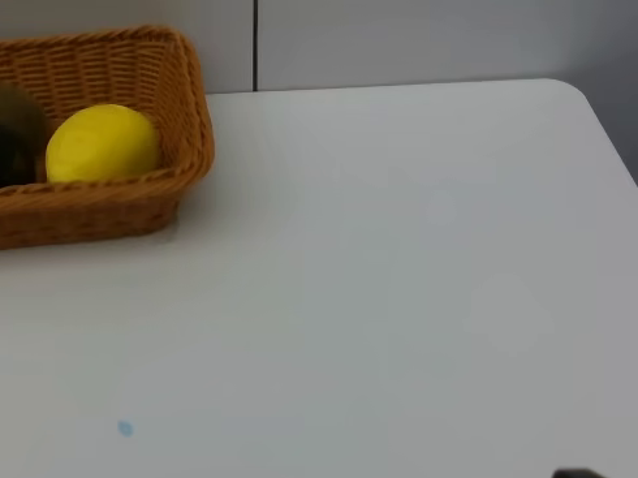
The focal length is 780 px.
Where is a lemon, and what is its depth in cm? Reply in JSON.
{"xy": [107, 142], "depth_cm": 51.7}
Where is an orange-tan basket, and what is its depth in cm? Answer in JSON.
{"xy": [145, 68], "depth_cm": 62.4}
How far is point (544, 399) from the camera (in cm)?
45.2
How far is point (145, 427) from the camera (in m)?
0.450
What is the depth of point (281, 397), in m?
0.460
